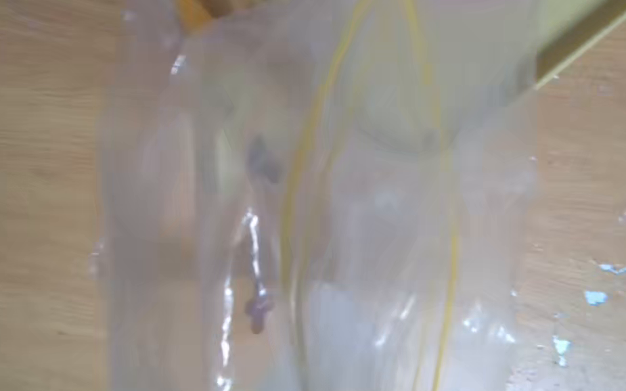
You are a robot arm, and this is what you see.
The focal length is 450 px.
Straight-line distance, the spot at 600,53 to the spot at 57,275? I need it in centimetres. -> It comes to 28.2 cm.
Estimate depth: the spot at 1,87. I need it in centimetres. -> The depth is 23.9 cm.
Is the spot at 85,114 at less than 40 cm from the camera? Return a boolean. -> True
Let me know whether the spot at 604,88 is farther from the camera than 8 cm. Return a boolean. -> True
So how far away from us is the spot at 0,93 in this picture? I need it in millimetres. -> 240 mm from the camera.
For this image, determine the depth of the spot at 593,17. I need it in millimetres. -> About 187 mm.
